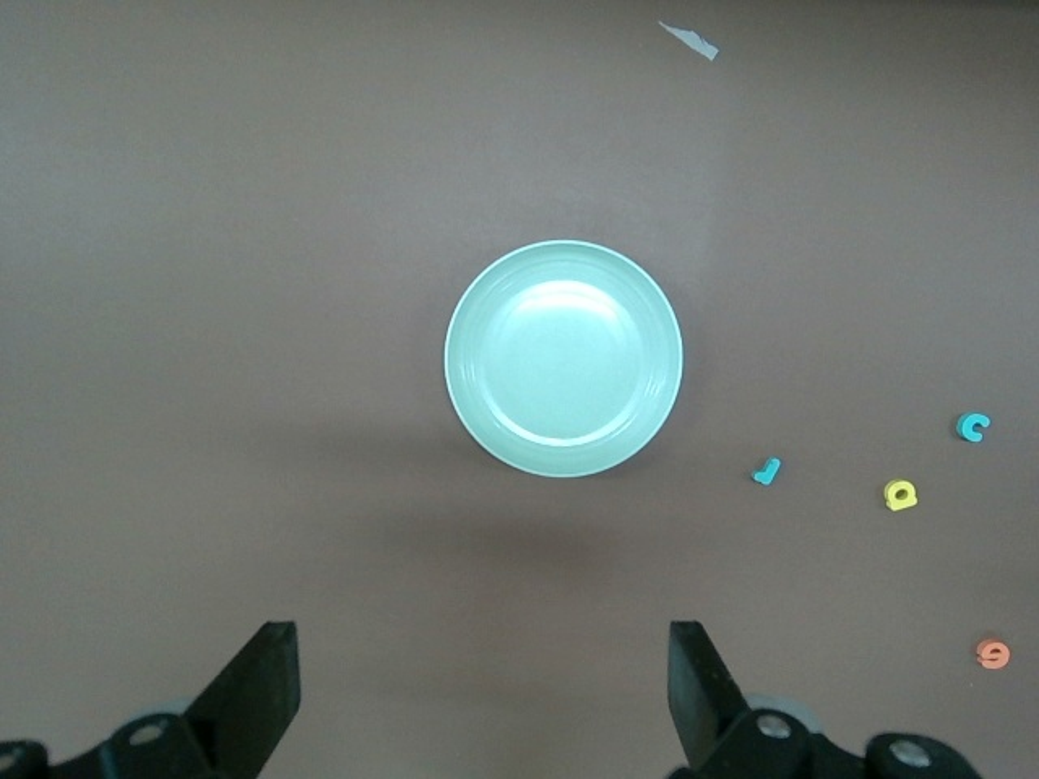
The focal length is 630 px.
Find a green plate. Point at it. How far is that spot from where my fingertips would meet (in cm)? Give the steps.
Where the fingertips would meet: pixel (485, 634), depth ~ 16.4 cm
Green plate: pixel (564, 340), depth ~ 53.9 cm
Forward = object depth - fingertip depth = 53.9 - 16.4 = 37.5 cm
Right of the fingertips ~ 4.4 cm
Down from the fingertips ~ -11.1 cm
Total distance = sqrt(forward**2 + right**2 + down**2) = sqrt(37.5**2 + 4.4**2 + (-11.1)**2) = 39.4 cm
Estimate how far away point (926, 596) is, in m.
0.571
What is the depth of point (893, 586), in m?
0.570
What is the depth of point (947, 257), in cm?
53.5
